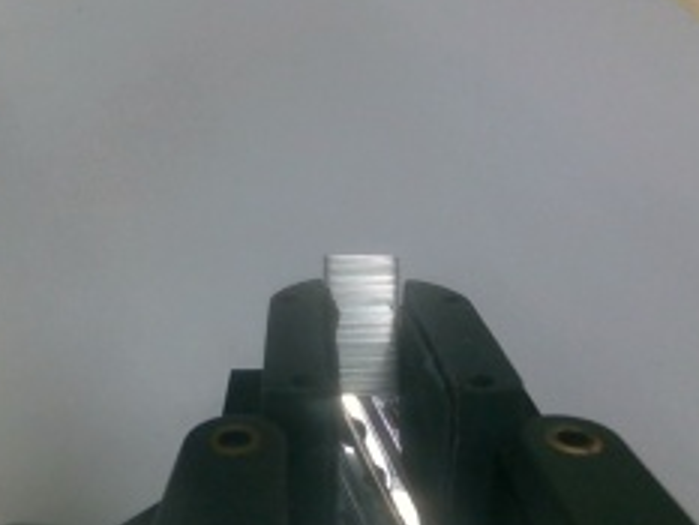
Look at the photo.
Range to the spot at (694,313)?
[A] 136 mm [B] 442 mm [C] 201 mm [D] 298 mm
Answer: C
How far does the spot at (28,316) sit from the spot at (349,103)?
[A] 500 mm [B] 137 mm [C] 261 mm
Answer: B
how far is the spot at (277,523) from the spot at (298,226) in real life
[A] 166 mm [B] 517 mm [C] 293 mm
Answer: A
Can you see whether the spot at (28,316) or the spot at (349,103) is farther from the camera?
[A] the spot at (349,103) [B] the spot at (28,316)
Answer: A
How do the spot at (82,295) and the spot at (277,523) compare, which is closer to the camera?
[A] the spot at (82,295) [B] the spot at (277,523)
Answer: B
